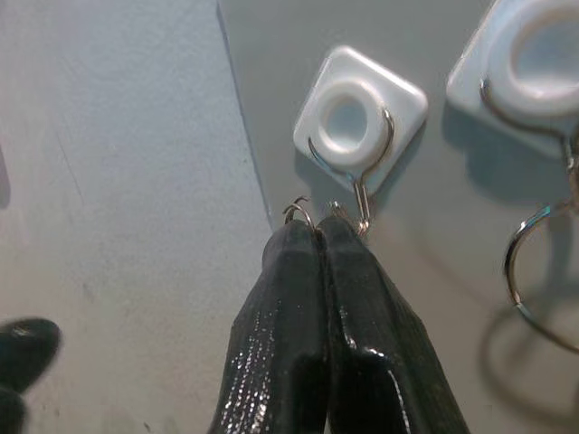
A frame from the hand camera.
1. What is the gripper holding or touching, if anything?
Apparently a thin metal hook
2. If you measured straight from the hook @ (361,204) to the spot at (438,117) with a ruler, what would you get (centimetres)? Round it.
4
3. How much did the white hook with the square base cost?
The photo doesn't show what it cost, so I can't tell.
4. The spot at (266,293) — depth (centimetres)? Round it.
7
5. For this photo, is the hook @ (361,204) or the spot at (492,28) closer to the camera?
spot at (492,28)
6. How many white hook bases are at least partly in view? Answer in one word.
Two
